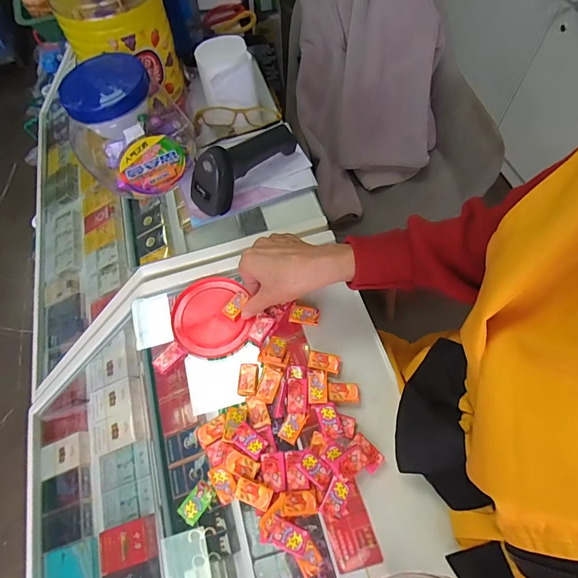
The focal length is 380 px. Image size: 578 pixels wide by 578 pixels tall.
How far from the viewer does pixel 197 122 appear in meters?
0.619

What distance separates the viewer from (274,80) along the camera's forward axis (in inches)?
72.89

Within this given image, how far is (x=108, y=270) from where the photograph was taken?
2.567 feet

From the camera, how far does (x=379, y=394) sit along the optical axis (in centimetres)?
42.7

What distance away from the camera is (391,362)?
1.454 feet

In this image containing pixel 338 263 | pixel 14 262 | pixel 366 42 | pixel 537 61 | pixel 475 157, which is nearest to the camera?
pixel 338 263

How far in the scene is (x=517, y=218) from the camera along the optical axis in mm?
194

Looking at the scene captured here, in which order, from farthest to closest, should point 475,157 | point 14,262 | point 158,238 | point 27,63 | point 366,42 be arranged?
point 27,63, point 14,262, point 475,157, point 366,42, point 158,238

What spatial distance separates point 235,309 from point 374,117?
79.4 cm

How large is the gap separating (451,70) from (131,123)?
860mm

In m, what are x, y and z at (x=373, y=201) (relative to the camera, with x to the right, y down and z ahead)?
(0.241, -0.251, 1.101)

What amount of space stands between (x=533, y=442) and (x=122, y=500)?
2.014 feet

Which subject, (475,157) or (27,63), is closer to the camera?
(475,157)

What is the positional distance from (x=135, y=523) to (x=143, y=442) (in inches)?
4.47

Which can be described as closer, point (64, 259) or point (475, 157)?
point (64, 259)

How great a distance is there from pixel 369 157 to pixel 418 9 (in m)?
0.347

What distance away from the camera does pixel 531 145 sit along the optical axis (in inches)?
51.76

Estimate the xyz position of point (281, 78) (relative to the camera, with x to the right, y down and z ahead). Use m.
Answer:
(-0.037, -1.013, 1.847)

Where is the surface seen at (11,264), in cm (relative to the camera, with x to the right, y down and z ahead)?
(-110.0, -9.6, 152.0)

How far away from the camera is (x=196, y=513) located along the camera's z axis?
366 mm

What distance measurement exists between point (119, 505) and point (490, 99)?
1547 millimetres

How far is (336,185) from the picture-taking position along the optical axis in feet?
3.540

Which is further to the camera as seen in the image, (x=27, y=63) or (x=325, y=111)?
(x=27, y=63)
